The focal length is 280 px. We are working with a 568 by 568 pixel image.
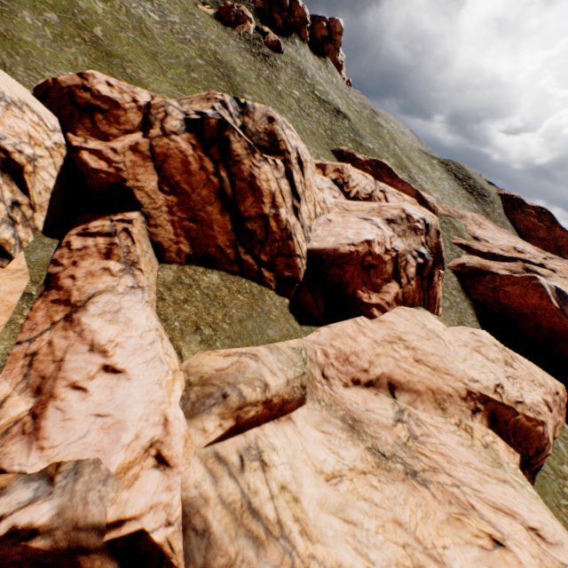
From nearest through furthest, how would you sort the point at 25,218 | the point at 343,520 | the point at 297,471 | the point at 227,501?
the point at 227,501, the point at 343,520, the point at 297,471, the point at 25,218

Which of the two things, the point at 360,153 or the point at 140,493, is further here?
the point at 360,153

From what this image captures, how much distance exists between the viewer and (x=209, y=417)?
31.7 feet

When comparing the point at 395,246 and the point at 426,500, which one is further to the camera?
the point at 395,246

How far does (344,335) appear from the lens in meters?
17.0

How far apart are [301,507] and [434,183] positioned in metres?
59.7

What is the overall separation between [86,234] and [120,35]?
25656 millimetres

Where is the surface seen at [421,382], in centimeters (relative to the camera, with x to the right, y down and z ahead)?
(792, 567, 1641)

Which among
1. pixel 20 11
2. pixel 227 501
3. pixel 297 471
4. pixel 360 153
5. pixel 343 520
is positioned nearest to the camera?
pixel 227 501

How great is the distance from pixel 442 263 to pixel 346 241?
12.7 m

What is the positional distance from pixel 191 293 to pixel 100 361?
5641mm

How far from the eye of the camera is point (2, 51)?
17.9 m

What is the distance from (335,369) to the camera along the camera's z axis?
15.5 metres

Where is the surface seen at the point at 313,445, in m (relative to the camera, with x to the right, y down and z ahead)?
(1.21, 6.55, 11.55)

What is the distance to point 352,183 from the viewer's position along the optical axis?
29.8 metres

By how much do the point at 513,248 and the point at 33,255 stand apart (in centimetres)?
5148

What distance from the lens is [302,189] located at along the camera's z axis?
20969mm

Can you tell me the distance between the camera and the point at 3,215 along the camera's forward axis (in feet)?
35.5

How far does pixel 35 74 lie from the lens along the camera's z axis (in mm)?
18484

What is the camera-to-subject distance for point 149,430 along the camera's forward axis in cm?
845

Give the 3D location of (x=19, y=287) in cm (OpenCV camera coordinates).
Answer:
(-1041, 16, 1116)

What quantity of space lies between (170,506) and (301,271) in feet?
43.4

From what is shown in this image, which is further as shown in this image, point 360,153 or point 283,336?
point 360,153
